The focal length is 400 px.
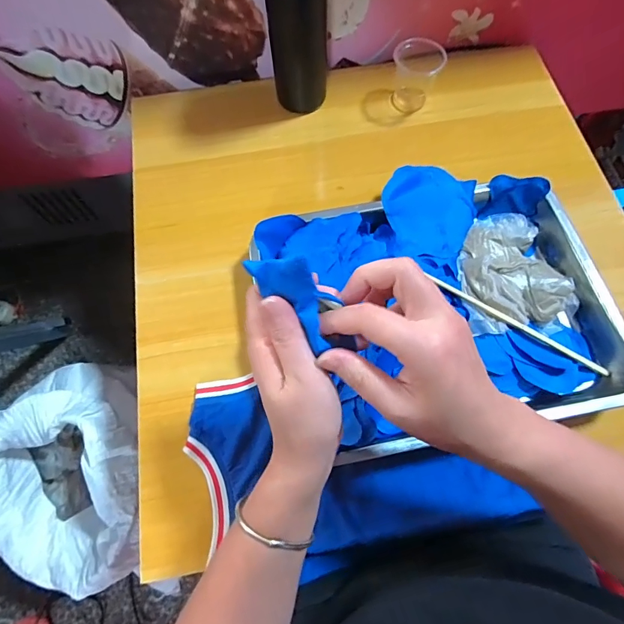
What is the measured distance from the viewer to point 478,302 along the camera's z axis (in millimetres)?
410

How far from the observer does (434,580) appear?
10.73 inches

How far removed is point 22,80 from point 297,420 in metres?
0.671

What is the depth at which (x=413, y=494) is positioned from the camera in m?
0.387

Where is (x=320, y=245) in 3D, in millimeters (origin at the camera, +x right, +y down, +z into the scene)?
(9, -71, 423)

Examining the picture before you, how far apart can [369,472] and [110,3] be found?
2.112 ft

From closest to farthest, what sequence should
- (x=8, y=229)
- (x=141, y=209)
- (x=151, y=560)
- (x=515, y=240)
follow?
(x=151, y=560), (x=515, y=240), (x=141, y=209), (x=8, y=229)

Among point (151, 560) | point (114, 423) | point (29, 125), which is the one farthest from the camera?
point (29, 125)

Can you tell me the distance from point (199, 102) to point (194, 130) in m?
0.061

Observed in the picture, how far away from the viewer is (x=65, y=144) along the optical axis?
26.99 inches

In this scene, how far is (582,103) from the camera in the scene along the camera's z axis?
116.0 centimetres

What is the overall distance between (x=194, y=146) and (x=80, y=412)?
410 millimetres

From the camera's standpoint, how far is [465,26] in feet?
2.066

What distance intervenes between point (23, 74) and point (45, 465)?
1.986 ft

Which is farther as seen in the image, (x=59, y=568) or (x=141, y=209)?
(x=59, y=568)

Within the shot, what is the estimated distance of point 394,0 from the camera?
0.568 meters

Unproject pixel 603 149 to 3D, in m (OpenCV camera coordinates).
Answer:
(0.829, -0.462, 1.141)

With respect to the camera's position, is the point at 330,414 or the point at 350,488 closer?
the point at 330,414

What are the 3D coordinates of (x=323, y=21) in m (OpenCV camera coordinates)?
(0.014, -0.359, 0.496)

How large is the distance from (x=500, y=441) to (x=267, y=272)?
16.5 centimetres

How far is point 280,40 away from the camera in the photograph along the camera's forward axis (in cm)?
50.7

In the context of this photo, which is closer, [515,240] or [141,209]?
[515,240]

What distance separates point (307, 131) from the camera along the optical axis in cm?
58.7
